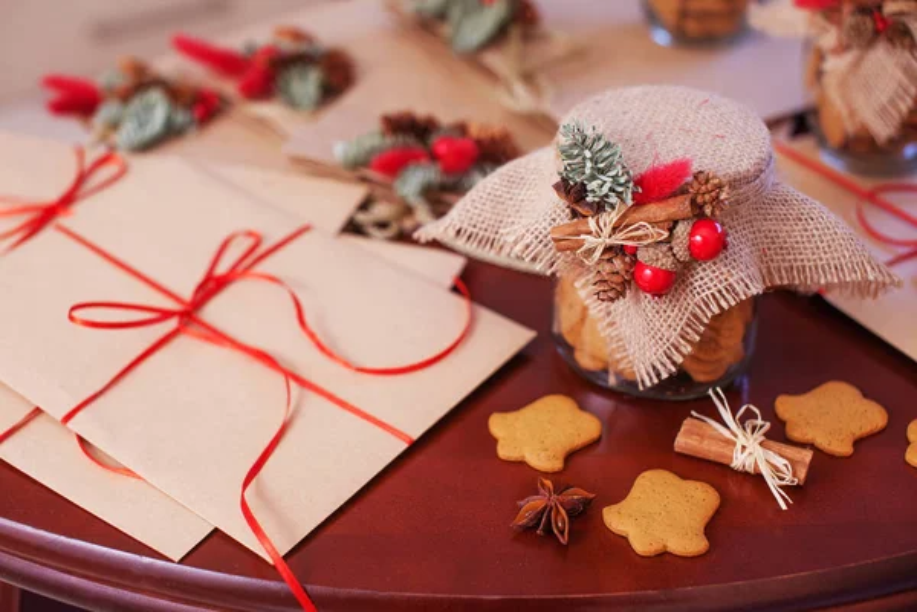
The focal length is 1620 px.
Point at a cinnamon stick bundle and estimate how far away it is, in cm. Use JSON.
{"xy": [725, 447], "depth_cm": 65.5}
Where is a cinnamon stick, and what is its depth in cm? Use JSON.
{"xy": [627, 218], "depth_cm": 62.8}
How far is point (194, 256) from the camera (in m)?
0.77
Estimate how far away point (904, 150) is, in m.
0.80
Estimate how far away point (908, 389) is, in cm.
69.1
